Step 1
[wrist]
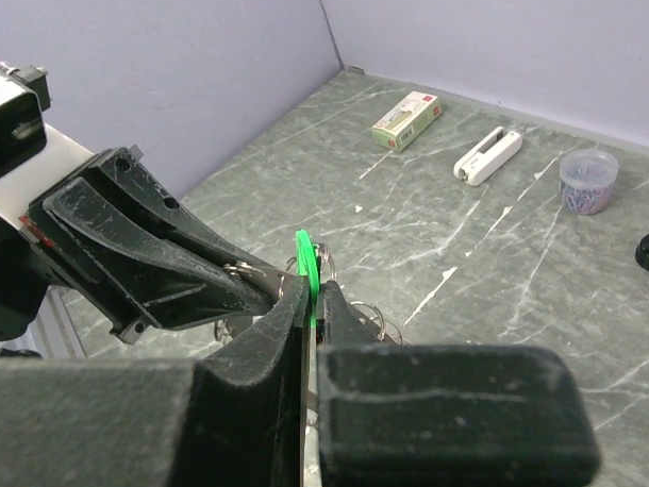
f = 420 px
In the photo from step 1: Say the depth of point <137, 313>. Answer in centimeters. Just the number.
24.9
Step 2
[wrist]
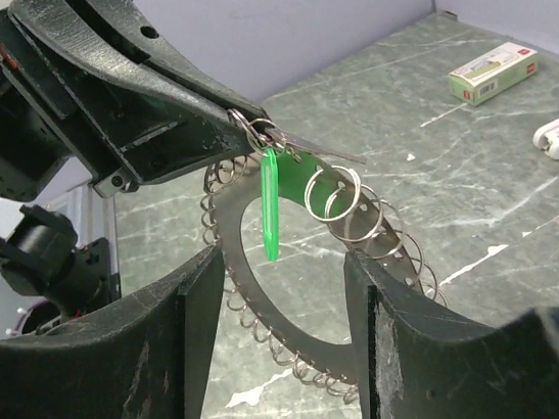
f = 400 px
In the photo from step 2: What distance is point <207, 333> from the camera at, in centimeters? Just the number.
12.1
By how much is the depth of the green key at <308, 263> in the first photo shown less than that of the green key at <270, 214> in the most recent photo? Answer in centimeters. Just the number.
3.4
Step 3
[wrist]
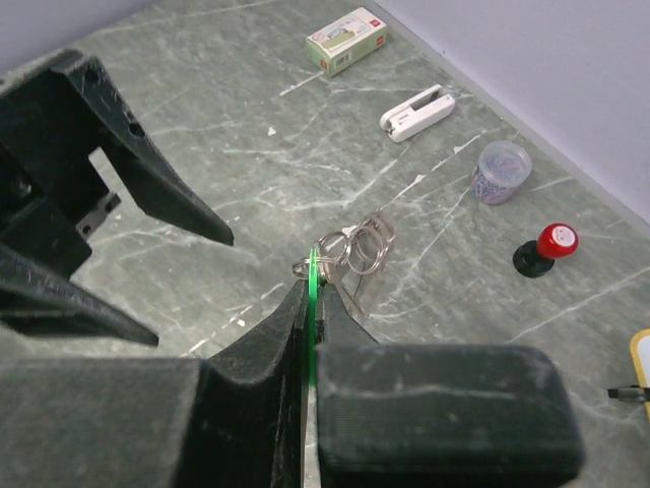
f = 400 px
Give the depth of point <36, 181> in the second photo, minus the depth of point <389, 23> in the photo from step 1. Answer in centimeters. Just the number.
-42.4
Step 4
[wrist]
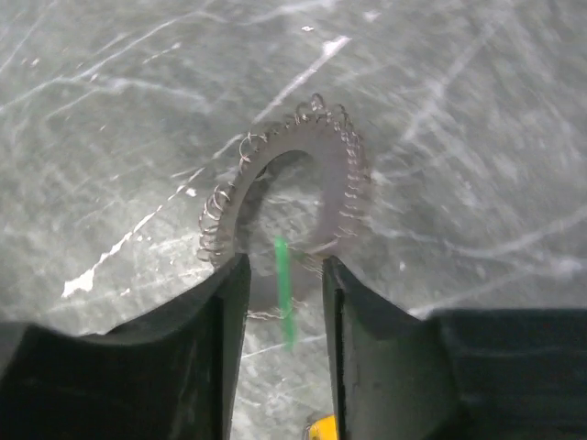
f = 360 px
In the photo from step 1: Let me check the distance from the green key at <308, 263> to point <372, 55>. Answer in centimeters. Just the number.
80.4
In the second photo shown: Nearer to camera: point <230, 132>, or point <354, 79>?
point <230, 132>
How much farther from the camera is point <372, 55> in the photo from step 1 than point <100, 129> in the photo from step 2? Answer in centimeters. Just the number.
62.9
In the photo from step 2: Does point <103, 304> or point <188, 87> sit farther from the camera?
point <103, 304>
